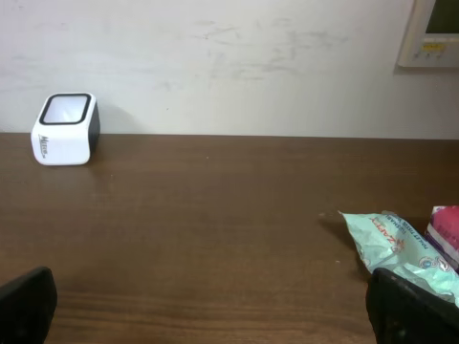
> What is the forward (approach-axis) distance from the jaw tips to the packet at (394, 248), in cm?
16.9
> Give the lateral move that would center the gripper on the packet at (394, 248). I need it in cm. Count right as positive.
17.9
